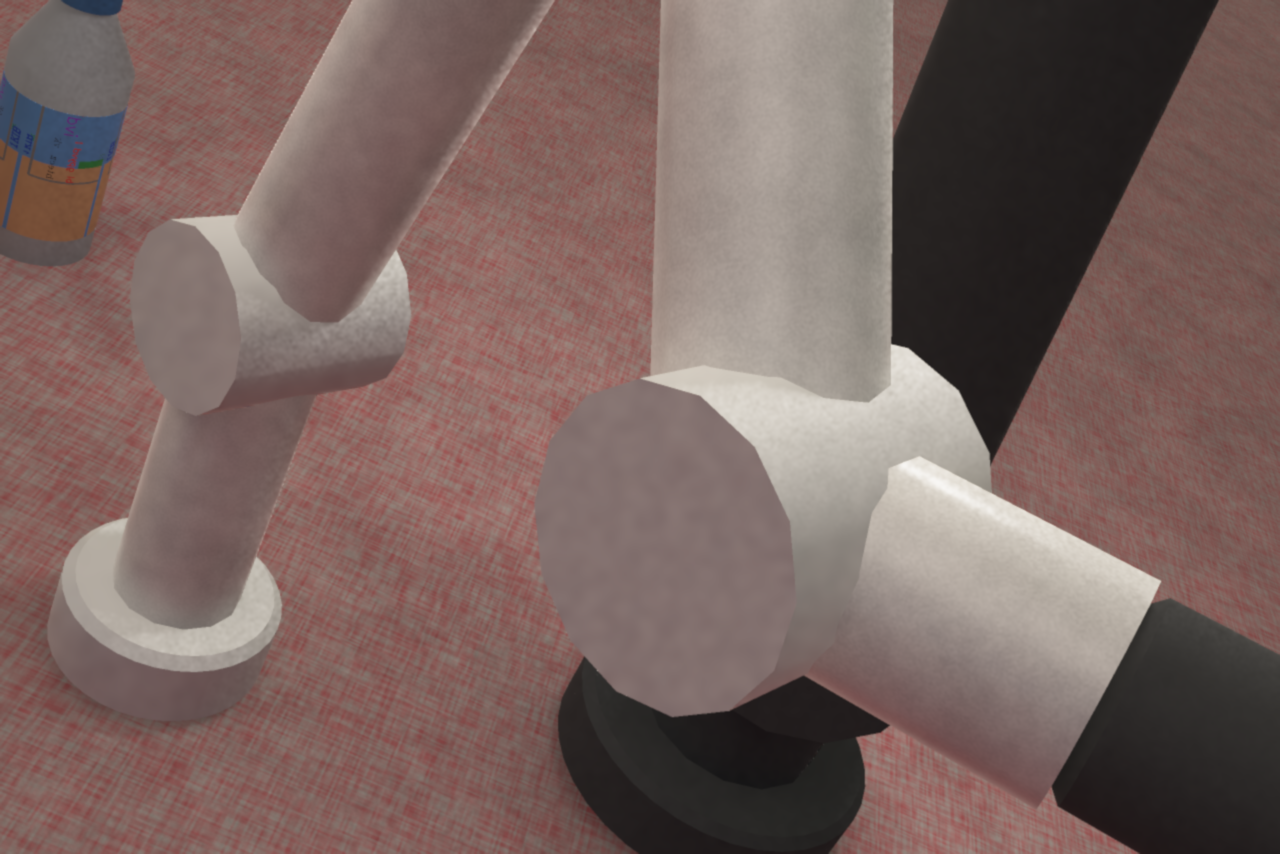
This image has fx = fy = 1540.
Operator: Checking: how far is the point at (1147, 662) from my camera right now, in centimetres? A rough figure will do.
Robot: 26 cm, roughly.
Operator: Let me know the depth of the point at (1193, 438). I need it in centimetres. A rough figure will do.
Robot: Roughly 118 cm from the viewpoint.
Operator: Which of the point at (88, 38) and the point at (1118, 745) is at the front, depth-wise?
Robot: It's the point at (1118, 745).
